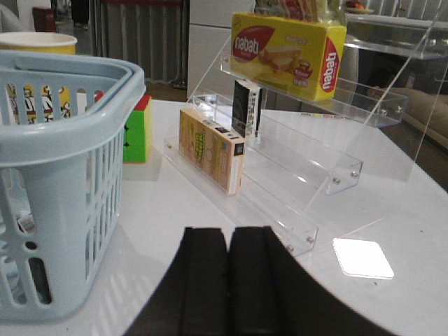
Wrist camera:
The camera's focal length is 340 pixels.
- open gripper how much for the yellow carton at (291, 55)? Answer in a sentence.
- Side to side, the width of the yellow carton at (291, 55) is about 9.3 centimeters.
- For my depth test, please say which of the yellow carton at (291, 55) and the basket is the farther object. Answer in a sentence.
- Measured from the camera, the farther of the yellow carton at (291, 55) and the basket is the yellow carton.
